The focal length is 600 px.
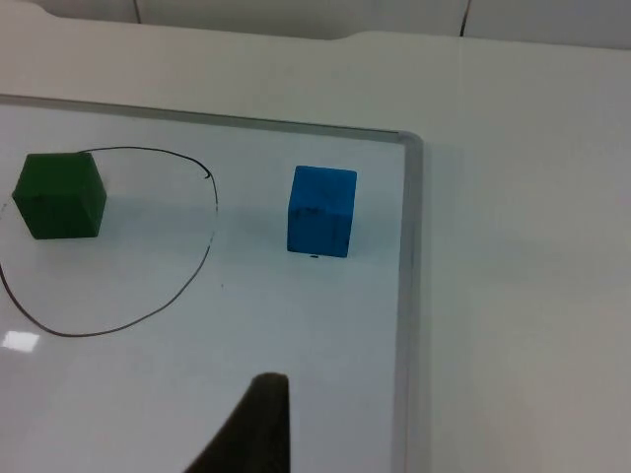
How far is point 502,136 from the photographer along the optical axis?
0.589m

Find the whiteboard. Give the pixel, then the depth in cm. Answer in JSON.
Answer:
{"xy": [297, 345], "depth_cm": 42.7}

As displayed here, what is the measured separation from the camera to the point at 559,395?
1.340ft

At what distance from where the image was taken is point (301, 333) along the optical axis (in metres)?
0.433

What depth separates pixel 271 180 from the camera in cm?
53.8

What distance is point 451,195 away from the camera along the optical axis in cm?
53.3

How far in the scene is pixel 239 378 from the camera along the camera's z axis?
40.9 cm

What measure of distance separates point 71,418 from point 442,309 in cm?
26.8

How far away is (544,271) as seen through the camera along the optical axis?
0.479 metres

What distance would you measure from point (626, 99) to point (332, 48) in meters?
0.317

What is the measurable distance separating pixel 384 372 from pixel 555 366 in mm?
121

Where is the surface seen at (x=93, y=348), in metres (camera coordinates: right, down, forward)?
(-0.155, 0.066, 0.424)

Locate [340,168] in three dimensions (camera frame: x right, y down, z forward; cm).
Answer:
(2.4, -7.9, 55.0)

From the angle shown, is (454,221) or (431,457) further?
(454,221)

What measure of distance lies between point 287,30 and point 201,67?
14.5 centimetres

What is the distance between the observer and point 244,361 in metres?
0.418

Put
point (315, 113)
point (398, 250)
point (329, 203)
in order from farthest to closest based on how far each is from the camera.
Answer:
point (315, 113) → point (398, 250) → point (329, 203)

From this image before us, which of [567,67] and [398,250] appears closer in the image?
[398,250]

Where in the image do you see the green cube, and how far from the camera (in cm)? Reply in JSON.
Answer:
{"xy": [62, 194], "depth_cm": 45.1}

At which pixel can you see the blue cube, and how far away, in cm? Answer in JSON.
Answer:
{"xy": [321, 211], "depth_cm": 44.5}
